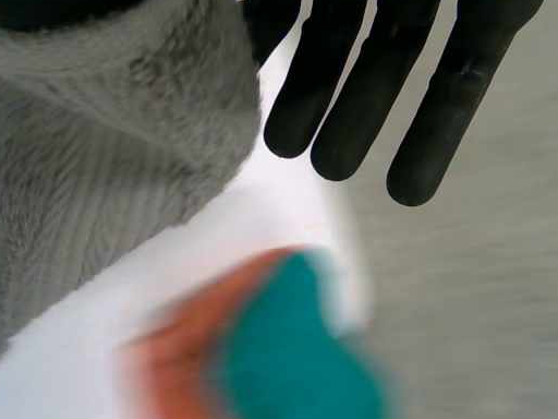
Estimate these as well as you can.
What is the depth value of the spot at pixel [444, 260]?
(A) 0.185 m
(B) 0.344 m
(C) 1.180 m
(D) 0.637 m
Answer: (D)
Estimate depth: the spot at pixel [414, 397].
(A) 0.336 m
(B) 0.738 m
(C) 0.070 m
(D) 0.153 m
Answer: (B)
Determine whether the spot at pixel [500, 392] or the spot at pixel [530, 175] is closer to the camera.
(A) the spot at pixel [530, 175]
(B) the spot at pixel [500, 392]
Answer: (A)
Camera-to-spot at pixel [474, 261] range?
(A) 0.614 m
(B) 1.055 m
(C) 1.812 m
Answer: (A)
